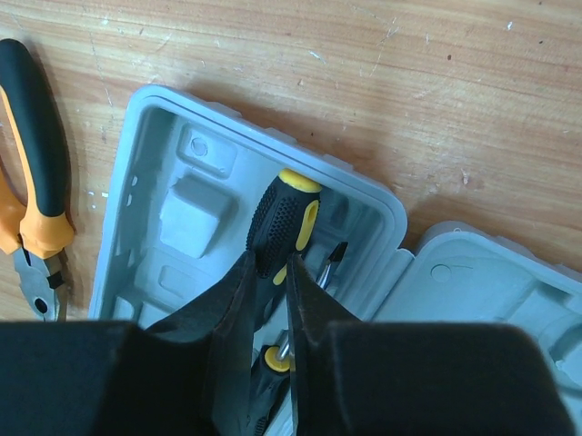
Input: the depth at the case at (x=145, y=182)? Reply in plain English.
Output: Estimated at 16.2 cm.
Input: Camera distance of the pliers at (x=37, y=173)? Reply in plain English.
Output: Around 17.1 cm.
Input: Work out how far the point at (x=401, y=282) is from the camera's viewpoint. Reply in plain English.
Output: Looks like 14.0 cm.
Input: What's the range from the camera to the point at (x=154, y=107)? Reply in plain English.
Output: Close to 14.0 cm.
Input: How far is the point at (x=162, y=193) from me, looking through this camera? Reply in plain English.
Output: Around 17.2 cm.
